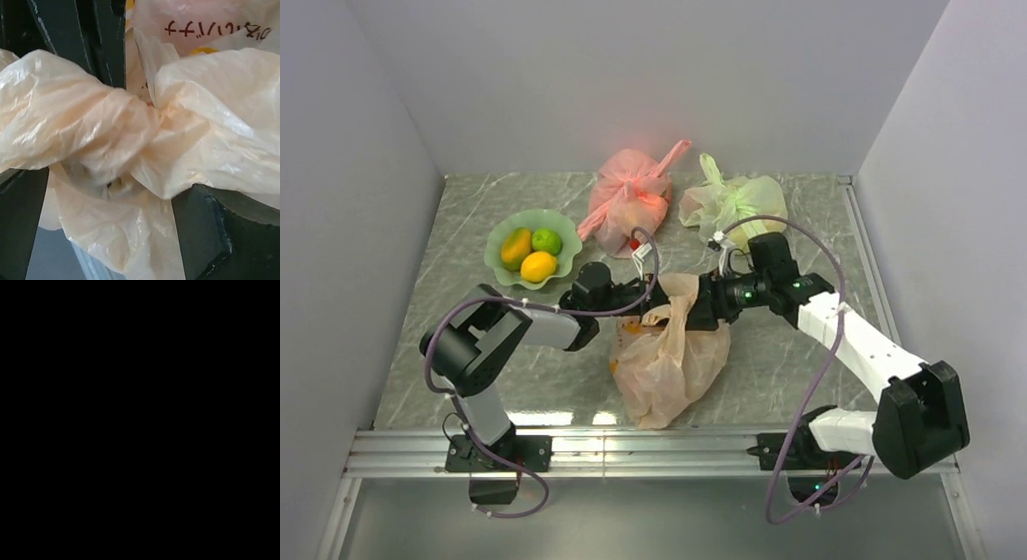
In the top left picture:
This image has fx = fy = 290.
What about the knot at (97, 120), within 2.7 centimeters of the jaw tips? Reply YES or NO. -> NO.
